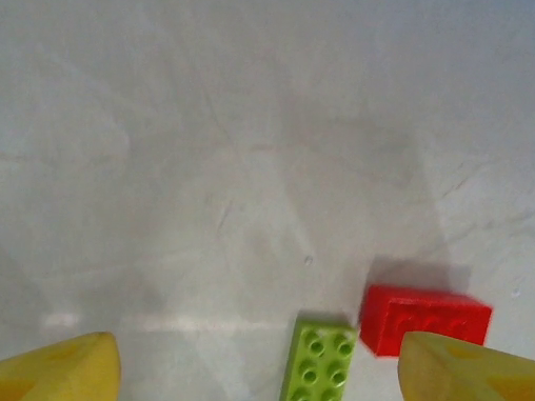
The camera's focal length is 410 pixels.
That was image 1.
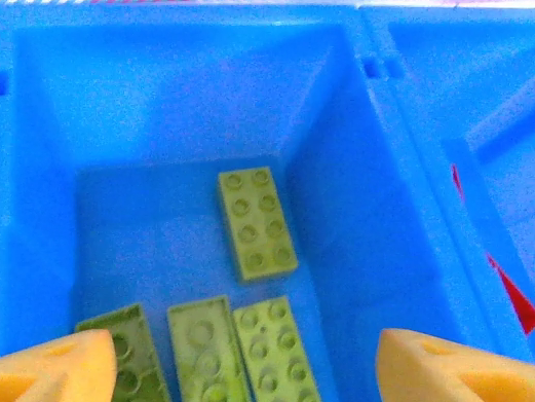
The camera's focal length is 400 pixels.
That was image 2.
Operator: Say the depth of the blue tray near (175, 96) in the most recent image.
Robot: Around 194 mm.
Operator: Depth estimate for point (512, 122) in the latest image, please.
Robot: About 265 mm from the camera.
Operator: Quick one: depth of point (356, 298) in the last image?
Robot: Estimated at 195 mm.
